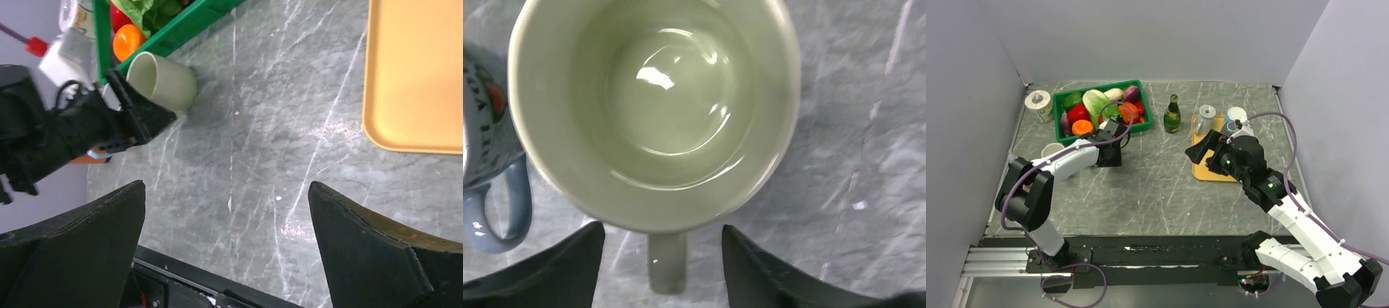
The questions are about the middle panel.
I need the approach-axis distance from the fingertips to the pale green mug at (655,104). About 70 mm along the axis.
